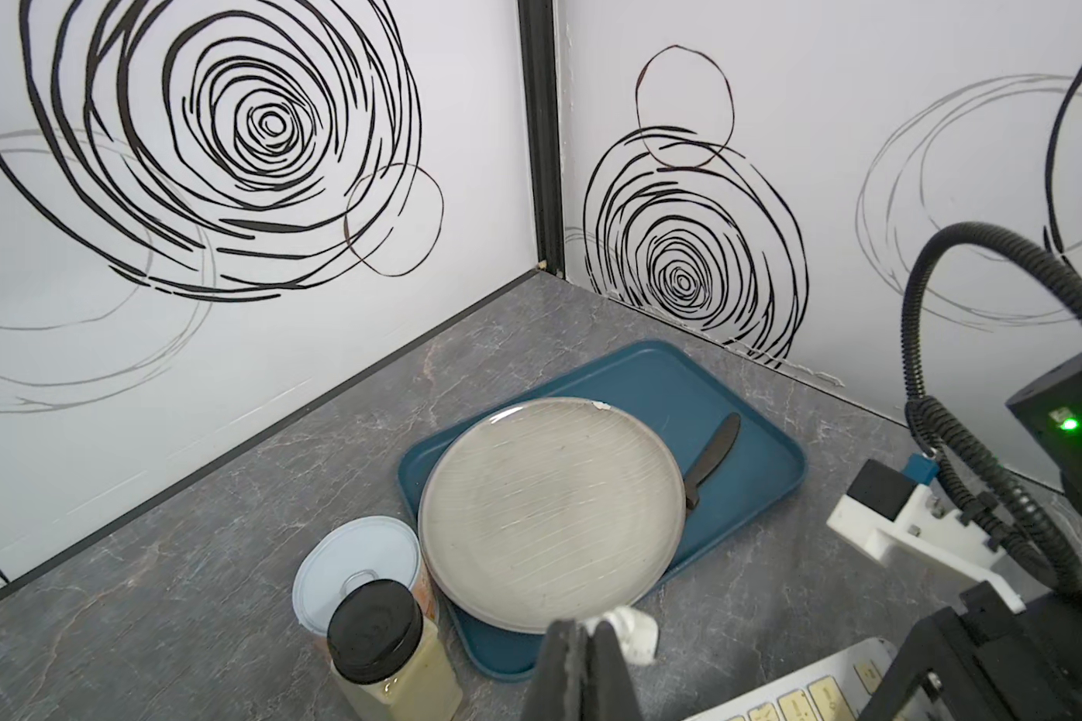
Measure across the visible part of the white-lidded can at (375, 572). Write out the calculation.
Real size ~ 7.9 cm
Opposite edges: (293, 582), (425, 566)
Size in the image = sqrt((425 - 293)**2 + (582 - 566)**2) = 133 px
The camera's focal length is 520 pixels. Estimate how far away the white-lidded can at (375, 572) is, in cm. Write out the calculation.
Distance = focal length * real size / size in the image = 520 * 7.9 / 133 = 30.9 cm
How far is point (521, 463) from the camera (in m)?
0.448
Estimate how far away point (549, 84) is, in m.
0.637
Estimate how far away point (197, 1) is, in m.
0.391
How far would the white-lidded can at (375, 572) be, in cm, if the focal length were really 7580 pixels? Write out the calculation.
Distance = focal length * real size / size in the image = 7580 * 7.9 / 133 = 450.2 cm
